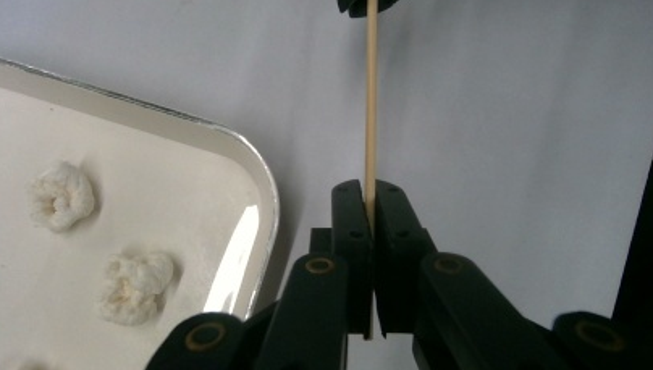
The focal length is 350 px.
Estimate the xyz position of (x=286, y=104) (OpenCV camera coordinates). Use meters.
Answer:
(-0.015, -0.031, 0.136)

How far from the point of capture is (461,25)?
136mm

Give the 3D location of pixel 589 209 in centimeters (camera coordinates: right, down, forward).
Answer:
(9.8, 0.9, 12.9)

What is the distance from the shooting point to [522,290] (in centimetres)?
12.8

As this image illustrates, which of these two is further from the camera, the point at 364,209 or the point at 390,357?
the point at 390,357

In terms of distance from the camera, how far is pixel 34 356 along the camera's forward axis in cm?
12.9

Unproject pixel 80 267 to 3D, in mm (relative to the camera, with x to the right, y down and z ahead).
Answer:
(-93, 31, 131)

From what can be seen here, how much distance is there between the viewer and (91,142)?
13.4cm

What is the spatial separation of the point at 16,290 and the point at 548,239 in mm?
200

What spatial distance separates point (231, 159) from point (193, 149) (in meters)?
0.016

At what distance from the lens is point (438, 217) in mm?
131

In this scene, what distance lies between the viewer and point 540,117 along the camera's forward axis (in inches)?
5.22

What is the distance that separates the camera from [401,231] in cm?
7.8

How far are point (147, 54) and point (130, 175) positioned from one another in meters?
0.049

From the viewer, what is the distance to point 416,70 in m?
0.136

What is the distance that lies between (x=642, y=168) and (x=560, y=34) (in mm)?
59

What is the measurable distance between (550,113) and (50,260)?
197 mm

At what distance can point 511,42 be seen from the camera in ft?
0.444

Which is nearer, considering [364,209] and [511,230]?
[364,209]

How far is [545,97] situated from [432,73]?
4.4cm

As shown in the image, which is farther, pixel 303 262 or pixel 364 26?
pixel 364 26
